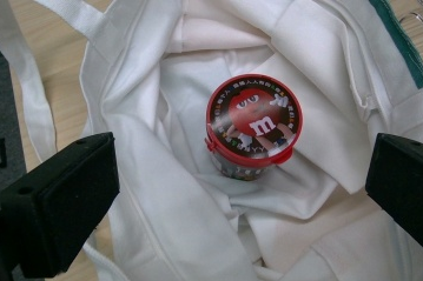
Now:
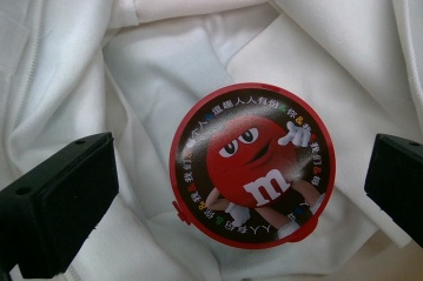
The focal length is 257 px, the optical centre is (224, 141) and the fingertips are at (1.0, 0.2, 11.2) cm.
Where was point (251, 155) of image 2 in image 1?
[254, 108]
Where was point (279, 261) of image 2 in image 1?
[269, 199]
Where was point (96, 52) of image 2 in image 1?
[157, 61]
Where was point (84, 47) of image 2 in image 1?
[153, 56]
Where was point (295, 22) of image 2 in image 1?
[283, 57]
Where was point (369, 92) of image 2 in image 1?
[331, 101]
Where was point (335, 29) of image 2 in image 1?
[308, 60]
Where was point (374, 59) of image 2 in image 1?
[332, 78]
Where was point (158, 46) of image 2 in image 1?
[193, 66]
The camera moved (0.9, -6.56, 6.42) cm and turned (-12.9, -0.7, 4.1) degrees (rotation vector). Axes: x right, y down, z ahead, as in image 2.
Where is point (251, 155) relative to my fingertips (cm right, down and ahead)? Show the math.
In image 1: (254, 108)
Lens distortion: small
Without the rotation = (254, 108) rotated by (12.9, 0.7, -4.1) degrees = (254, 44)
Disparity in y = 44 - 155 = -111 px
Pixels from centre = 44 - 141 = -97 px
Depth = (focal length * move down - pixels from centre * move ahead) / disparity = (257 * (-6.56) - (-97) * 6.42) / (-111) = (-1685.92 - (-622.74)) / (-111) = -1063.18 / (-111) = 9.6 cm
Right of the camera = (x - centre x) * depth / focal length = (251 - 224) * 9.6 / 257 = 1.0 cm
Down from the camera = (y - centre y) * depth / focal length = (155 - 141) * 9.6 / 257 = 0.5 cm
From the fingertips = (right, down, depth) - fingertips = (1.0, 0.5, 9.6) - (1.0, 0.2, 11.2) = (0.0, 0.3, -1.6) cm
Between the fingers? yes
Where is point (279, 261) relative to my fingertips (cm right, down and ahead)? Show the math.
In image 1: (269, 199)
Lens distortion: small
Without the rotation = (269, 199) rotated by (12.9, 0.7, -4.1) degrees = (273, 137)
Disparity in y = 137 - 261 = -124 px
Pixels from centre = 137 - 141 = -4 px
Depth = (focal length * move down - pixels from centre * move ahead) / disparity = (257 * (-6.56) - (-4) * 6.42) / (-124) = (-1685.92 - (-25.68)) / (-124) = -1660.24 / (-124) = 13.4 cm
Right of the camera = (x - centre x) * depth / focal length = (279 - 224) * 13.4 / 257 = 2.9 cm
Down from the camera = (y - centre y) * depth / focal length = (261 - 141) * 13.4 / 257 = 6.3 cm
From the fingertips = (right, down, depth) - fingertips = (2.9, 6.3, 13.4) - (1.0, 0.2, 11.2) = (1.9, 6.1, 2.2) cm
Between the fingers? no
